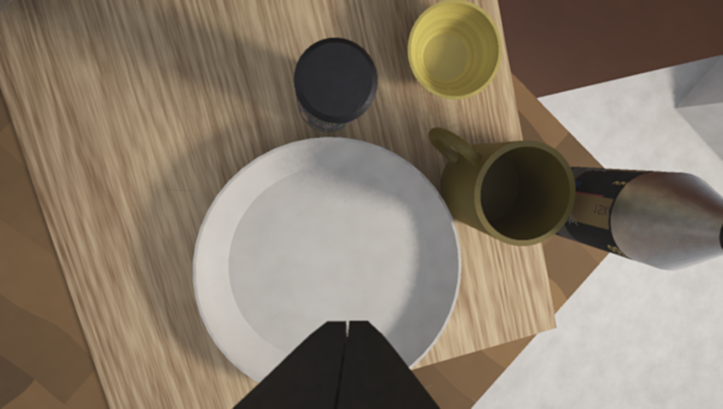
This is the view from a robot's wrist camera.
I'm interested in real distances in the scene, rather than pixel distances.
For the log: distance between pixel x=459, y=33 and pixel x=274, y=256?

around 264 mm

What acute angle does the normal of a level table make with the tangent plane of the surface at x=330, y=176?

around 90 degrees

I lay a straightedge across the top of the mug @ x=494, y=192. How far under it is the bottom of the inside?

around 85 mm

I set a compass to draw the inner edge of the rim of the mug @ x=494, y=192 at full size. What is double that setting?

around 73 mm

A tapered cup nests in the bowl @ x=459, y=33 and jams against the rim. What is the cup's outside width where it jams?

around 78 mm

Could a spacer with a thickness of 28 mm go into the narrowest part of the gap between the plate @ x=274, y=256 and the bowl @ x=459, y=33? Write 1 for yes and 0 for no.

1

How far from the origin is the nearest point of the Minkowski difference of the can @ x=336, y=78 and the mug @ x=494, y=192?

around 61 mm

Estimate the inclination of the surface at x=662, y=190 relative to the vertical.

around 28 degrees

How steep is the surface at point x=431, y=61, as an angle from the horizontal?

around 0 degrees

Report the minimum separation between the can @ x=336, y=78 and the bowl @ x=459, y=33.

around 48 mm

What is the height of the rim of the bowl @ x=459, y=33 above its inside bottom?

around 29 mm

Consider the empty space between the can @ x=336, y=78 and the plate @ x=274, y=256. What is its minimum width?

around 5 mm

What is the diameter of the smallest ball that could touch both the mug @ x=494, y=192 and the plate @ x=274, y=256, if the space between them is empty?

around 5 mm

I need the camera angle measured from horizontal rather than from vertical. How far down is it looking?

around 80 degrees

